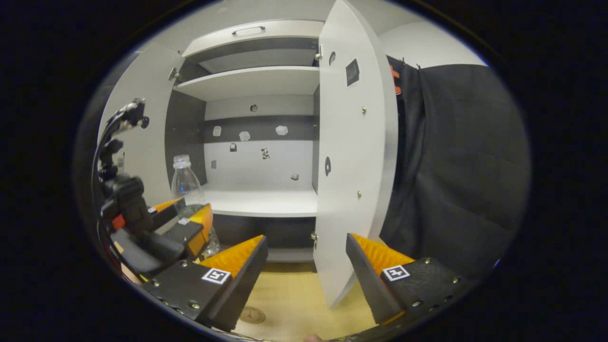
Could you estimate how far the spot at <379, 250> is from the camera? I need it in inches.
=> Approx. 4.0 inches.
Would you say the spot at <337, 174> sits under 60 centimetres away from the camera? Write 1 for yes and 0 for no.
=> 1
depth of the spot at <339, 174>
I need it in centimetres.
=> Approx. 23.9 centimetres.
